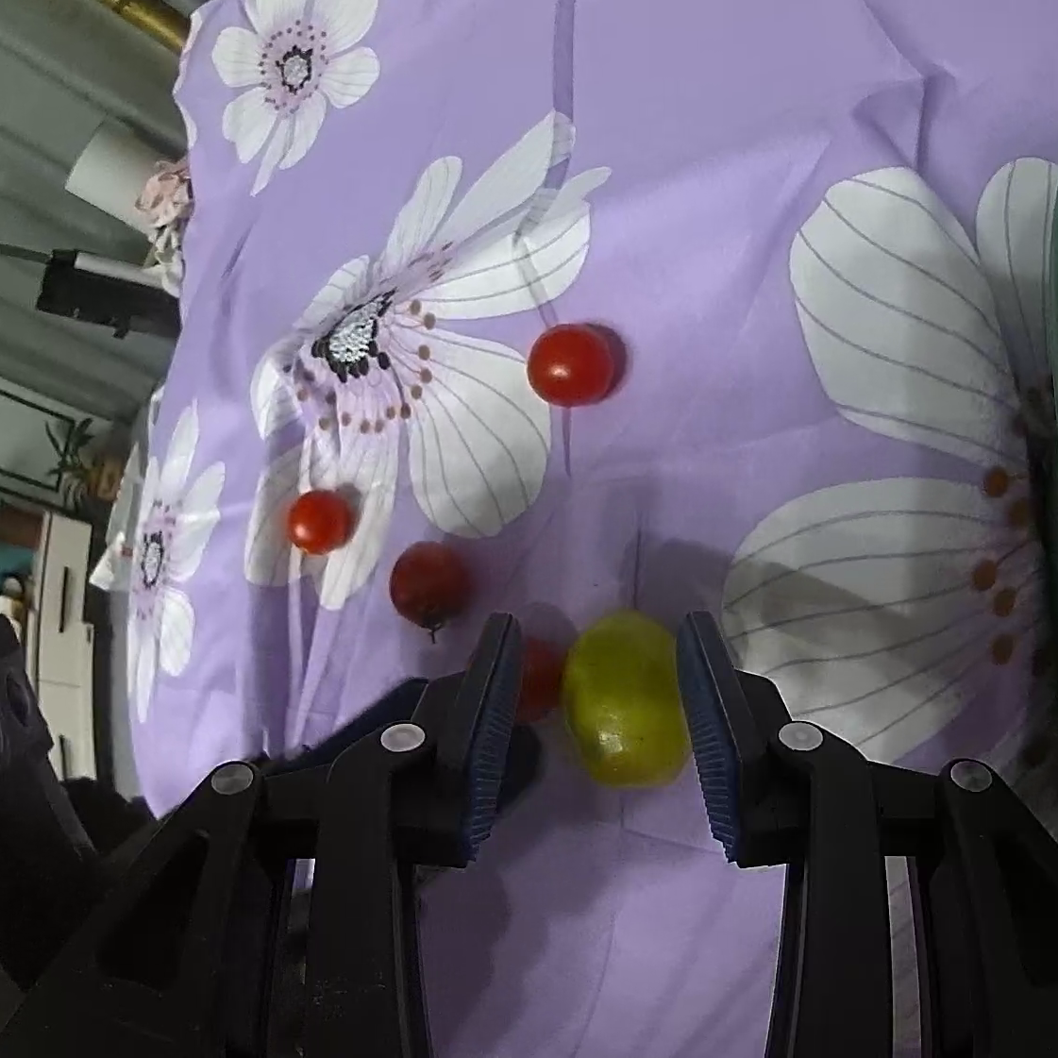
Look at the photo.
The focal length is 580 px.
Input: With y measured downward from the top of the image, whose center has the higher y number, the green fruit located at <620, 694> or the red tomato located at <573, 370>?
Output: The green fruit.
Input: Reading the image from its top edge downward, does the green fruit located at <620, 694> come after the red tomato located at <573, 370>?
Output: Yes.
